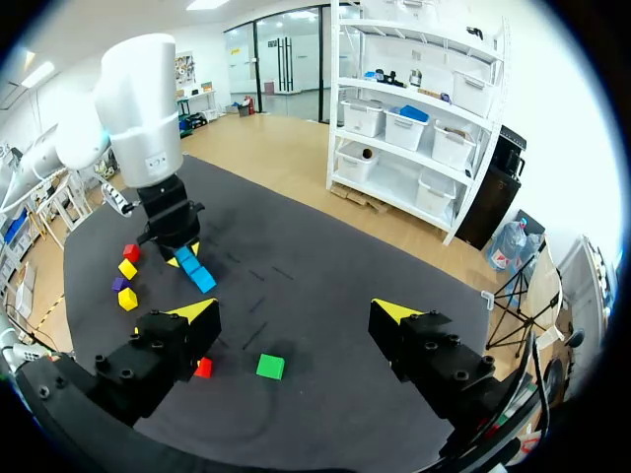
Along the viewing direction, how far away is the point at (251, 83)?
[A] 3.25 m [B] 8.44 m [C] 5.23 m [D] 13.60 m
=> A
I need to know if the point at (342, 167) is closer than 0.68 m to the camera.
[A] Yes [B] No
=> B
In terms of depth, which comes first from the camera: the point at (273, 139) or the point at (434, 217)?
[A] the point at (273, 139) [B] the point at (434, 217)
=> B
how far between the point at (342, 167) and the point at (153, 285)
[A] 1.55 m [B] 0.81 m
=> A
